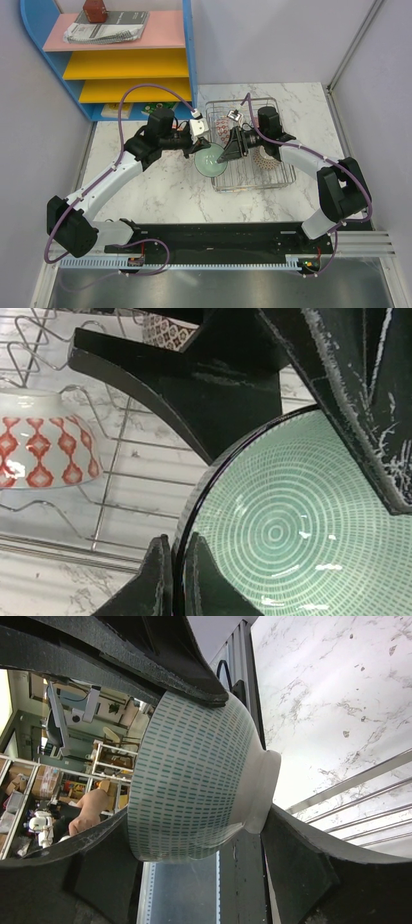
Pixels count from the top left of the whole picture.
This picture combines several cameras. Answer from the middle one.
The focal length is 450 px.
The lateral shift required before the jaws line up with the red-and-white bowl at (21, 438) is 108 millimeters to the left.
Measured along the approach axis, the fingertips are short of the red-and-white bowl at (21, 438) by 134 millimeters.
